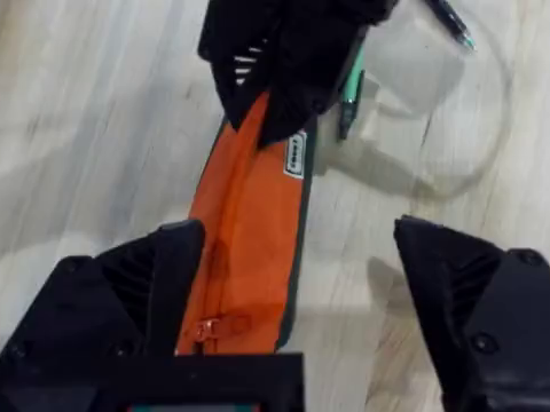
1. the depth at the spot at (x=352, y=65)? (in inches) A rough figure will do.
9 inches
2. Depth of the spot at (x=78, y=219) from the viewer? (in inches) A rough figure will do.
15 inches
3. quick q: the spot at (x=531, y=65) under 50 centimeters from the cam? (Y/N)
Y
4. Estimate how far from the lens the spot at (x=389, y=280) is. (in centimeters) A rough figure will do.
35 centimeters
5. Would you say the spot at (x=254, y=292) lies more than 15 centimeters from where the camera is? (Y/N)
Y
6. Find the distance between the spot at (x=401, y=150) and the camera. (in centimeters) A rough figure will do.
35 centimeters
